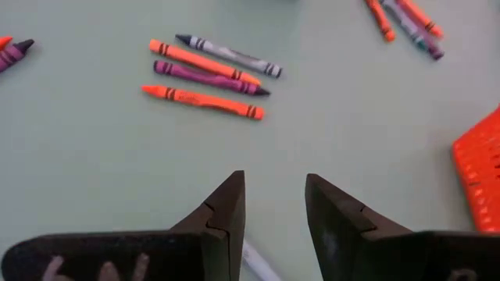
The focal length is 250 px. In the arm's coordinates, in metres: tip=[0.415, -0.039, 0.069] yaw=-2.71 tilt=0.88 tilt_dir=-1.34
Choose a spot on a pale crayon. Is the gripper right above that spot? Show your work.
Pale crayon: pixel (256, 264)
Going straight down, the gripper lands at: (247, 216)
Gap right in the image: about 0.004 m
Gap up in the image: about -0.028 m
Image right, in the arm's axes = (cos(yaw), sin(yaw)) = (cos(-2.71), sin(-2.71)) = (-0.908, -0.418)
Image up, in the arm's axes = (-sin(yaw), cos(yaw)) = (0.418, -0.908)
Move = gap right * image right + gap up * image up = 0.004 * (-0.908, -0.418) + (-0.028) * (0.418, -0.908) = (-0.015, 0.024) m
Target = tip + move = (0.415, -0.039) + (-0.015, 0.024) = (0.400, -0.015) m
Distance to move = sqrt((-0.015)^2 + 0.024^2) = 0.028 m
Lined up (within 0.02 m)? 0.028 >= 0.02, so no
